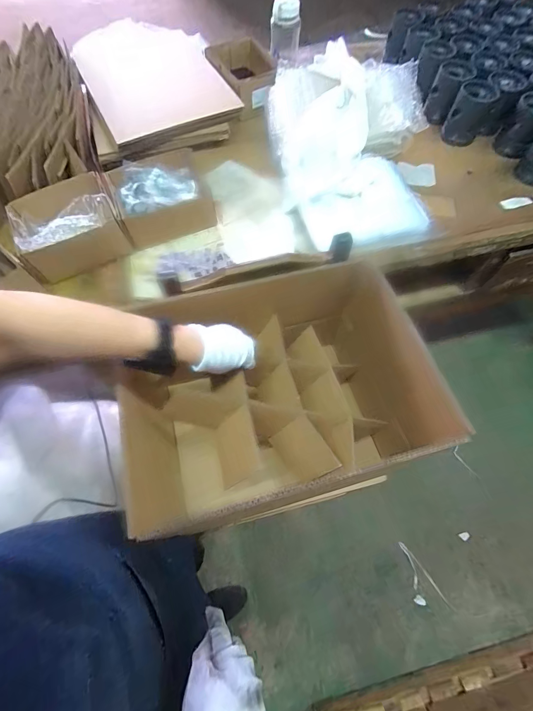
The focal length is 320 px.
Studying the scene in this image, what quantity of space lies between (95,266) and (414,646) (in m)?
1.576

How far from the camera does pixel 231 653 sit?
349 mm

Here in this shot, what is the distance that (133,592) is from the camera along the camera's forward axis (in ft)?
1.380

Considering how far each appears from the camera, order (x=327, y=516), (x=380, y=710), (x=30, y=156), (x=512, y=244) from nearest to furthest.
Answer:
(x=30, y=156)
(x=512, y=244)
(x=380, y=710)
(x=327, y=516)

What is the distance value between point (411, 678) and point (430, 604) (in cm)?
23.8

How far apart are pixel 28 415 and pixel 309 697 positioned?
1.391 metres

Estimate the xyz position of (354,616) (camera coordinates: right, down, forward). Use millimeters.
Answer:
(331, 975, 1206)

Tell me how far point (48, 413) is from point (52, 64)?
105.2cm

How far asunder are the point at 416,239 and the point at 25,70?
105.0 cm

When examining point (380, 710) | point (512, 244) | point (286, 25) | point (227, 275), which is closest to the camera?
point (227, 275)

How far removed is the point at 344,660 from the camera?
1.137 metres

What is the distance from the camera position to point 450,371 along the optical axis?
1.437 m

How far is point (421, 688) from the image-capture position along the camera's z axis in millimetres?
1060

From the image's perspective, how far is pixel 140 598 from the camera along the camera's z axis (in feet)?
1.431

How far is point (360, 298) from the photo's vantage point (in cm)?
70.0

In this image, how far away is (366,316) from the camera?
2.330 ft

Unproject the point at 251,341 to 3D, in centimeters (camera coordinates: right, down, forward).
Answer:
(-2.5, -2.5, 55.5)

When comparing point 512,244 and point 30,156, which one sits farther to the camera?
point 512,244

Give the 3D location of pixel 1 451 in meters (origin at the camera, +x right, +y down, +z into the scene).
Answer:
(-0.929, 0.336, 1.129)

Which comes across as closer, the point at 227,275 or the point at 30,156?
the point at 227,275

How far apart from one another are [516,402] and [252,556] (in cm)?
122.0

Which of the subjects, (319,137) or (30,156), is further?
(319,137)

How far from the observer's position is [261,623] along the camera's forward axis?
112.0 cm
